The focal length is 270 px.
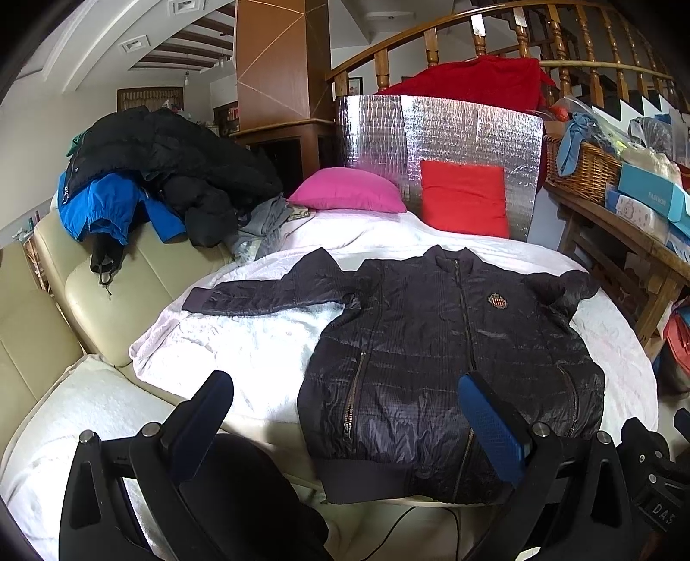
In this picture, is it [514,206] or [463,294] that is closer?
[463,294]

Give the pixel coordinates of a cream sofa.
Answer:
[64, 311]

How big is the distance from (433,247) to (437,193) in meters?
0.465

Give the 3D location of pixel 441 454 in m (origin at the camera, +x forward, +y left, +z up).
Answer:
(0.282, -0.127, -0.205)

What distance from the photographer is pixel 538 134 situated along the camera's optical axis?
790mm

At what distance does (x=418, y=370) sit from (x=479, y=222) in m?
0.848

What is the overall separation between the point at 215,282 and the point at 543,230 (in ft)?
4.893

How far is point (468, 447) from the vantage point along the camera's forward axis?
0.883 feet

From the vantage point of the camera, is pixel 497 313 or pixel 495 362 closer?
pixel 495 362

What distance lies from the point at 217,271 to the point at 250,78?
949mm

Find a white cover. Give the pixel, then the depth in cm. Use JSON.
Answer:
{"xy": [242, 345], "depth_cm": 47.4}

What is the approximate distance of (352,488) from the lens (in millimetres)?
300

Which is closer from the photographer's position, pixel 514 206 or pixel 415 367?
pixel 415 367

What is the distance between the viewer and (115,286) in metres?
0.454

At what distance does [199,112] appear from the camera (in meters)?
3.600

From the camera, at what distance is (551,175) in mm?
769

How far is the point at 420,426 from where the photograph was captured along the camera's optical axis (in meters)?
0.300

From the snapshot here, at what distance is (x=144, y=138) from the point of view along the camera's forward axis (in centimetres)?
45.5

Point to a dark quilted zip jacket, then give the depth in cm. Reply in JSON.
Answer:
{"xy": [453, 350], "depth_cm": 39.6}

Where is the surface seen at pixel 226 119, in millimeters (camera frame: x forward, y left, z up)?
(3948, 2268, 3423)
